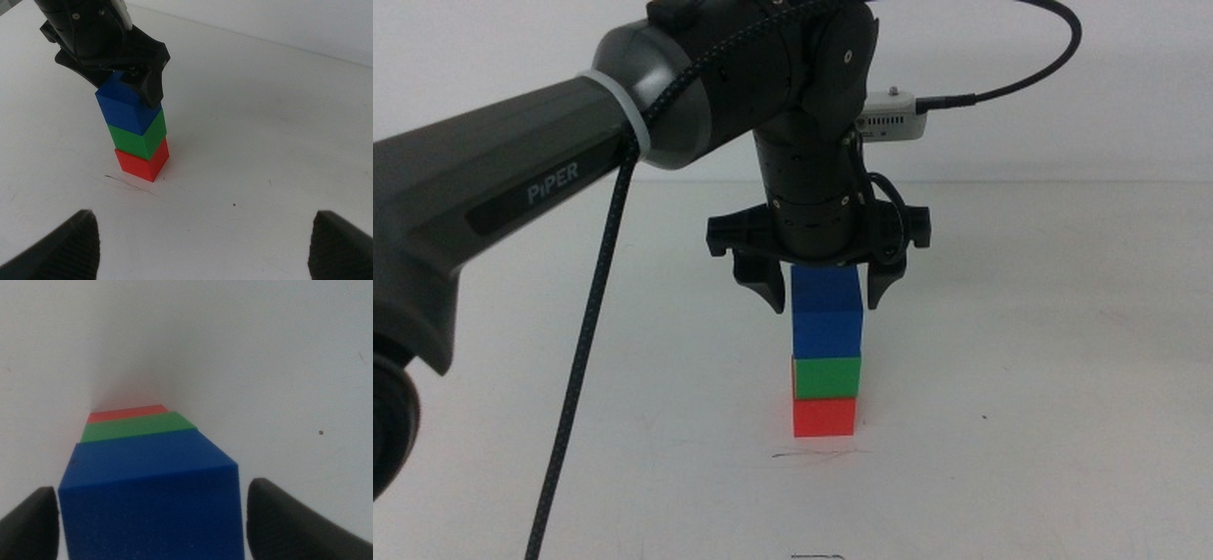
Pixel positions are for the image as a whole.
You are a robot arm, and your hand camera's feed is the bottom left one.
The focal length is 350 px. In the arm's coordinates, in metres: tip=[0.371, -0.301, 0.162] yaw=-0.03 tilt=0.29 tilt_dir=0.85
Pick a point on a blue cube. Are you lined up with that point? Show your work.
Blue cube: at (150, 498)
Spot straight below the gripper: (153, 503)
Gap right in the image: about -0.001 m
Gap up in the image: about 0.002 m
Image right, in the arm's axes = (cos(yaw), sin(yaw)) = (cos(-0.03), sin(-0.03)) = (1.000, -0.030)
Image up, in the arm's axes = (-sin(yaw), cos(yaw)) = (0.030, 1.000)
Move = gap right * image right + gap up * image up = -0.001 * (1.000, -0.030) + 0.002 * (0.030, 1.000) = (-0.001, 0.002) m
Goal = tip + move = (0.371, -0.301) + (-0.001, 0.002) = (0.370, -0.299) m
Length of the move = sqrt((-0.001)^2 + 0.002^2) = 0.002 m
Lined up (within 0.02 m)? 0.002 < 0.02, so yes
